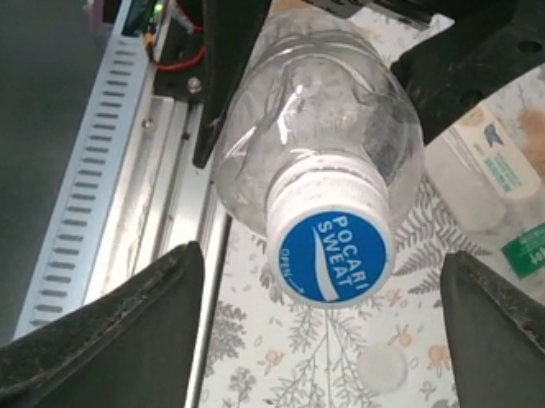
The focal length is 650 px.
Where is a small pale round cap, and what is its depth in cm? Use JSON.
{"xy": [380, 364], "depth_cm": 45.5}
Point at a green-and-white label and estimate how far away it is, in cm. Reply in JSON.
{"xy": [535, 249], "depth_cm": 46.5}
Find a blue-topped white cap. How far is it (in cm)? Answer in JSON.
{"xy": [329, 246], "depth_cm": 14.4}
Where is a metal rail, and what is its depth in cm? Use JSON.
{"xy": [128, 151], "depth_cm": 52.0}
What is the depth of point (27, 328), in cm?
44.6
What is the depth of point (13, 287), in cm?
45.9
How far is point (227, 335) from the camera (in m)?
0.46
